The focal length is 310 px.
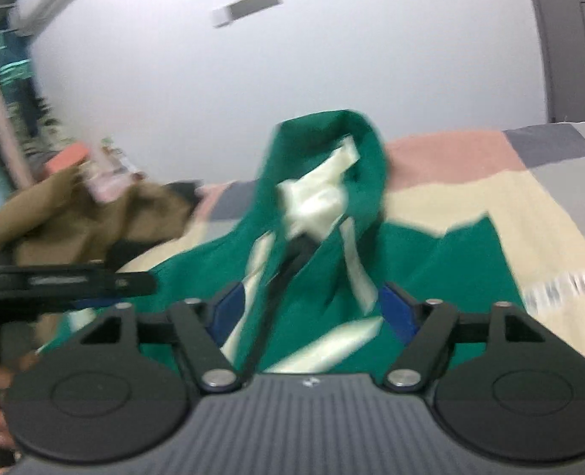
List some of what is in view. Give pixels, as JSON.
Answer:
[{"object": "cluttered shelving", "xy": [10, 89]}]

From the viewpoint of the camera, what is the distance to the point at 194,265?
42.3cm

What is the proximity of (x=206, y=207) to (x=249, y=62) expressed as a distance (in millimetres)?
1081

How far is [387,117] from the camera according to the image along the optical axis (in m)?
1.436

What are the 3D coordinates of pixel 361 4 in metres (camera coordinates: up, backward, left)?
(1.065, -1.142, -0.302)

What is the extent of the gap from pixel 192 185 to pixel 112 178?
1319 millimetres

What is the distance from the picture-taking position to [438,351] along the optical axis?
6.6 centimetres

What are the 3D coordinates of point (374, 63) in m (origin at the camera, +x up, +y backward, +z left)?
(0.815, -1.299, -0.382)

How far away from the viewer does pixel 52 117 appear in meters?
1.632

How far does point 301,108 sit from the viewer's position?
1484 millimetres

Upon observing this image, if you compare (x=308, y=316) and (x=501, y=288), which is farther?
(x=308, y=316)

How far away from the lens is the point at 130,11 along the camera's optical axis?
4.088 feet

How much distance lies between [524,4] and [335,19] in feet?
3.345

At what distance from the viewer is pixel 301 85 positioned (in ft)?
4.637

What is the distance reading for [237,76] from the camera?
1.427 metres

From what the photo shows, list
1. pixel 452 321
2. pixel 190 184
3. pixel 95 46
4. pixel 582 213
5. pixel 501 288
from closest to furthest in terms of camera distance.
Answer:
pixel 452 321
pixel 501 288
pixel 582 213
pixel 190 184
pixel 95 46

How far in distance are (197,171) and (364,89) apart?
3.394 feet

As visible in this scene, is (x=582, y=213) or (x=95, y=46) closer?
(x=582, y=213)
